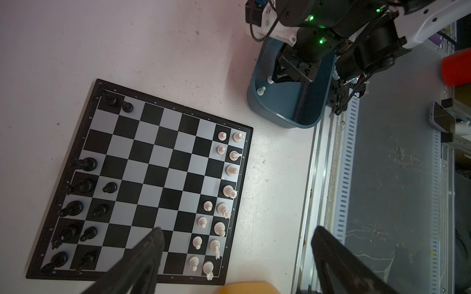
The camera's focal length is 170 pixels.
[request] From the wrist camera's view, if the gripper slides left, is it moving toward or away from the white pawn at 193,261?
A: away from
B: toward
[reply] B
[request] Which direction, right or left, would the white chessmen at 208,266 travel in this view if relocated to the gripper's other side?
A: left
B: right
[reply] B
[request] Hooking the black-and-silver checked chessboard at 152,146 and towing it leftward across the picture would take it which way, away from the centre or toward the centre?
A: away from the centre
B: toward the centre
[reply] A
